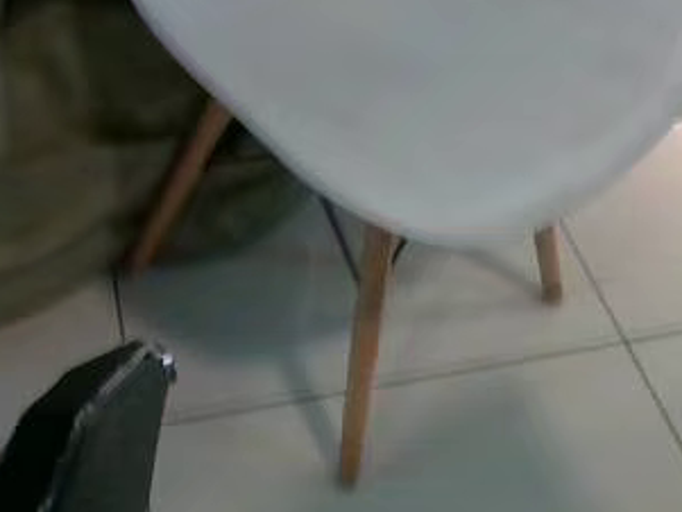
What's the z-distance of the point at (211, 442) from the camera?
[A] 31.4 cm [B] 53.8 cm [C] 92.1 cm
[C]
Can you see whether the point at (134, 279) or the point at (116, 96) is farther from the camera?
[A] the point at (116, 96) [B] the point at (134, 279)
[B]
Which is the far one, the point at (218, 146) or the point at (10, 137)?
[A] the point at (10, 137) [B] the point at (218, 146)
[B]
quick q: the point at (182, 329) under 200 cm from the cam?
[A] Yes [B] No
[A]
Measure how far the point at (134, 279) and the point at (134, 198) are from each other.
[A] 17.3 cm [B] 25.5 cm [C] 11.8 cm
[A]
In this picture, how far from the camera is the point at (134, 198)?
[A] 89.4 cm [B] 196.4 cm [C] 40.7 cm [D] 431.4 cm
[A]
